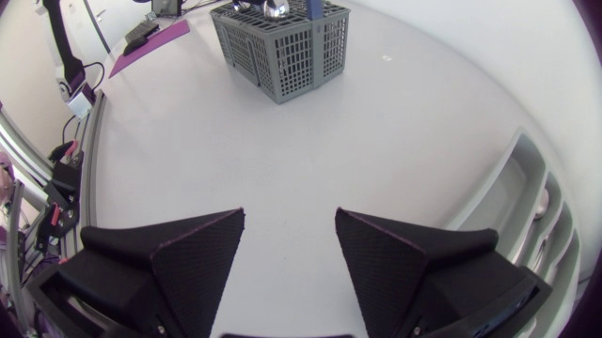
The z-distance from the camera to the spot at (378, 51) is 39.1 cm.
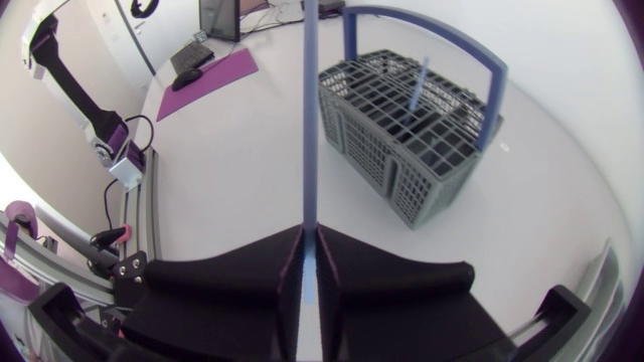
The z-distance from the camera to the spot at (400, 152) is 19.9 cm.
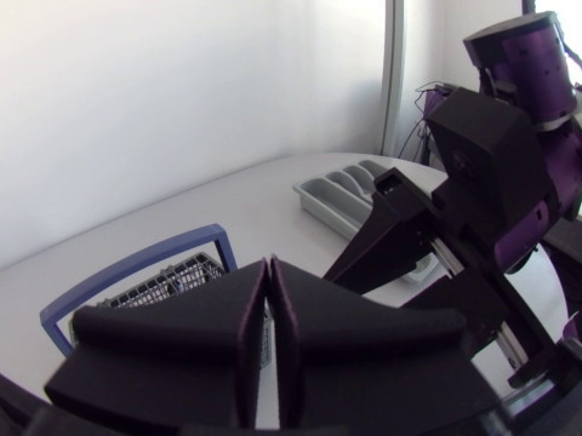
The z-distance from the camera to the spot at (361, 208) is 59.7 cm.
